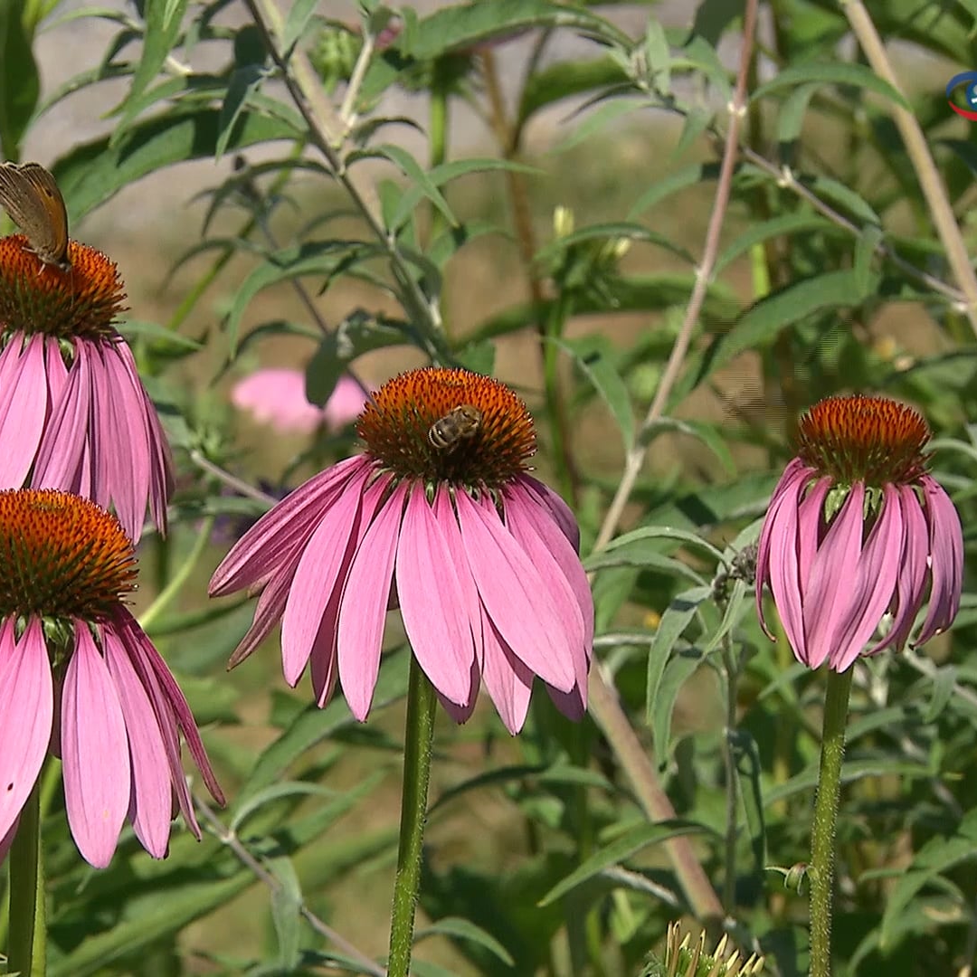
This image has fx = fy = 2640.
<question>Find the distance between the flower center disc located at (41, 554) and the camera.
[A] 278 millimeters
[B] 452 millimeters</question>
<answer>B</answer>
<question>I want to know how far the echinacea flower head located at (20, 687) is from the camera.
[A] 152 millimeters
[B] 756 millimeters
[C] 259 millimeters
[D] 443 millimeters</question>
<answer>D</answer>
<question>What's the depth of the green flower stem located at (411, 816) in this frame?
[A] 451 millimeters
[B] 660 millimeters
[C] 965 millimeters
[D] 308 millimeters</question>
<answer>A</answer>
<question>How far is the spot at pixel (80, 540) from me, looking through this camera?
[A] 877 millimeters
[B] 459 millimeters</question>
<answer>B</answer>
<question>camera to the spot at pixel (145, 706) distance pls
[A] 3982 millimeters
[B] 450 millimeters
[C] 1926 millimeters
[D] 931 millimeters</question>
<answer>B</answer>
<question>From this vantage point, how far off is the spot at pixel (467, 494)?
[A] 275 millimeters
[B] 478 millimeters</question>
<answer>B</answer>
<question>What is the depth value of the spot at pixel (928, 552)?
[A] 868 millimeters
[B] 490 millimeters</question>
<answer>B</answer>
